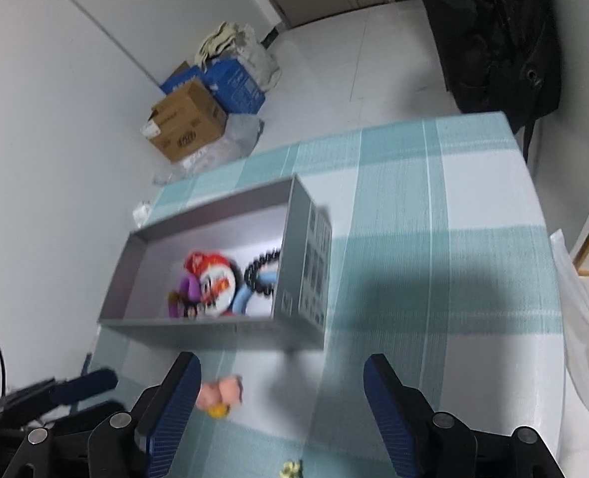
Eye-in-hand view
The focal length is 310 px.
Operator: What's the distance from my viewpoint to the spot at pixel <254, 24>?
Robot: Approx. 1838 mm.
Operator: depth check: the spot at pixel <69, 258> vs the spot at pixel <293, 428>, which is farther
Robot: The spot at pixel <69, 258>.
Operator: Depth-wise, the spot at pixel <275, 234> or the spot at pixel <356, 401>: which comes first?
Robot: The spot at pixel <356, 401>.
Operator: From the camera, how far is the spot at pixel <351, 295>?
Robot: Approx. 198 mm.
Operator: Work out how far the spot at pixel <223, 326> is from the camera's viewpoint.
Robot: Approx. 162 mm.
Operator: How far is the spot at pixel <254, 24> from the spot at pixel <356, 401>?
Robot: Approx. 2397 mm.
